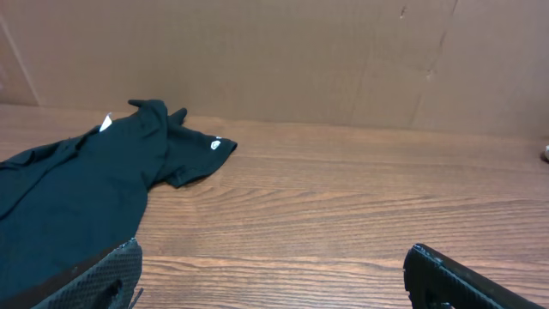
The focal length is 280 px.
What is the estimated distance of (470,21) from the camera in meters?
0.531

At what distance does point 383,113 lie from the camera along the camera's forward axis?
2.060 ft

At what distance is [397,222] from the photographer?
366 millimetres

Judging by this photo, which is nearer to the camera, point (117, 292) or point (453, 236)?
point (117, 292)

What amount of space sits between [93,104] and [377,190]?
0.580m

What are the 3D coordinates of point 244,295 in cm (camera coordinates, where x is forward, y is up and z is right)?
(25.9, -13.1, -2.9)

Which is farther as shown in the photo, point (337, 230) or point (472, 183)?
point (472, 183)

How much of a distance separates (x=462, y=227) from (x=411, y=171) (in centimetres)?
13.4

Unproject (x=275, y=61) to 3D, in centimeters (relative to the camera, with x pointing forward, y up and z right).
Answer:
(54.9, 18.5, 0.0)

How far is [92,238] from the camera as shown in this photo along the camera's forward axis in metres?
0.270

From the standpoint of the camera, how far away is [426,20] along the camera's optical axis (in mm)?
524

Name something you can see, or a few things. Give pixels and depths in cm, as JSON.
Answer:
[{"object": "cardboard wall", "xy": [301, 59], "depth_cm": 54.9}]

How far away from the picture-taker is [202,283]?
0.265 metres

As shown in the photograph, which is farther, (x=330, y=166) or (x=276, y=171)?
(x=330, y=166)

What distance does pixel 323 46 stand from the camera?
0.538 metres

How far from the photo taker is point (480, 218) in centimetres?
39.0

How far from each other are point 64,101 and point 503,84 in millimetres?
939

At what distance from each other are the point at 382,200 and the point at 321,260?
155 millimetres
